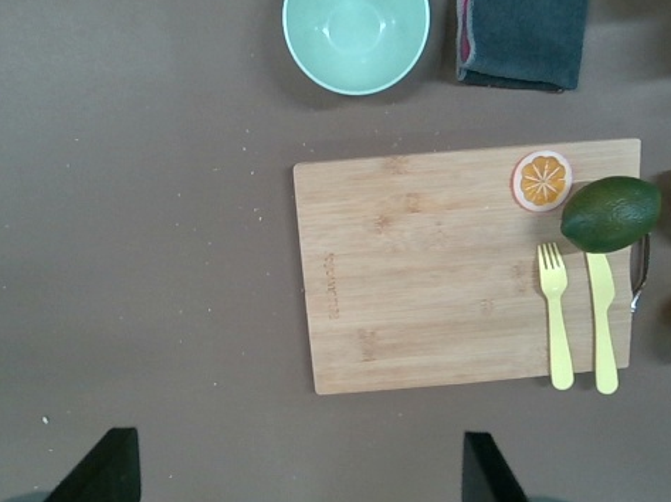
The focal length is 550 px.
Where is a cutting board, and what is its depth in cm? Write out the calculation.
Location: (437, 271)
Edge pixels: (466, 151), (484, 380)
Apparent size = sqrt((484 - 466)^2 + (380 - 151)^2) = 230 px
Actual size: about 23.9 cm
Distance = focal length * actual size / apparent size = 550 * 23.9 / 230 = 57.2 cm
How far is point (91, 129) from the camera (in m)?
0.516
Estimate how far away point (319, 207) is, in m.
0.525
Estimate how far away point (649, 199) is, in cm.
46.8
